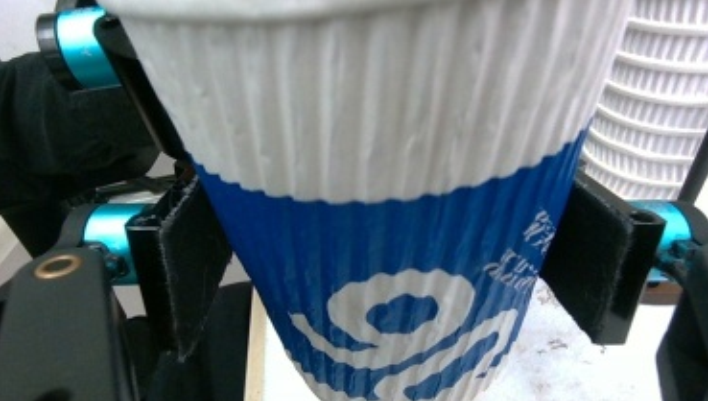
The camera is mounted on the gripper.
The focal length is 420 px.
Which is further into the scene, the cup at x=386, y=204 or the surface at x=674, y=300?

The surface at x=674, y=300

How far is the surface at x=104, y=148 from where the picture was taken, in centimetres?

29.3cm

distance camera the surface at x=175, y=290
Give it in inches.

3.0in

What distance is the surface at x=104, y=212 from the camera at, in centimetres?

8.5cm

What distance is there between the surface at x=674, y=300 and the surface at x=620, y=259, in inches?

7.9in

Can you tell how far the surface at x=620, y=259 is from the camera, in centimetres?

7.5cm

